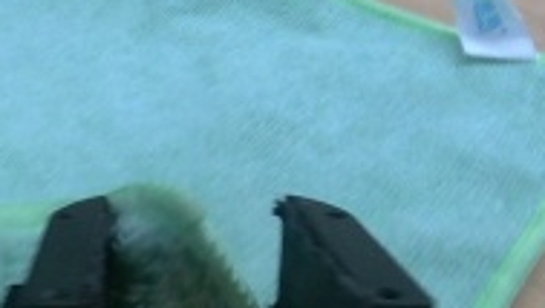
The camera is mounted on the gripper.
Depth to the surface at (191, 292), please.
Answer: The distance from the camera to the surface at (191, 292) comes out to 9.6 centimetres.
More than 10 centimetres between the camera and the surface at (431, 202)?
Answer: Yep.
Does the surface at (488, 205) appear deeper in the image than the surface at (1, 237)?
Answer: Yep.
